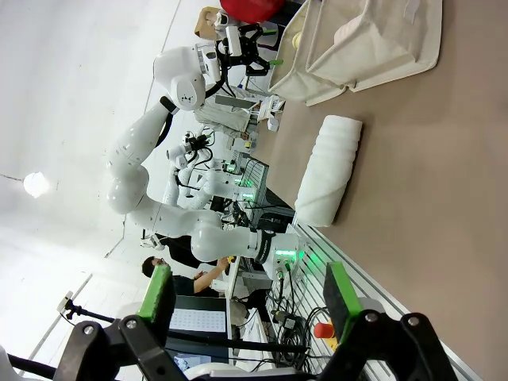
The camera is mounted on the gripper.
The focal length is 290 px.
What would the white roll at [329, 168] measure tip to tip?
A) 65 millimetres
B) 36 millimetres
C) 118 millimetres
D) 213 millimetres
D)
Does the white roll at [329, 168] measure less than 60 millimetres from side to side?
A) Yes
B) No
B)
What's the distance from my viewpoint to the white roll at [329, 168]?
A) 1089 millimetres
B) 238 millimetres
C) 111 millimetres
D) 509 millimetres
D)
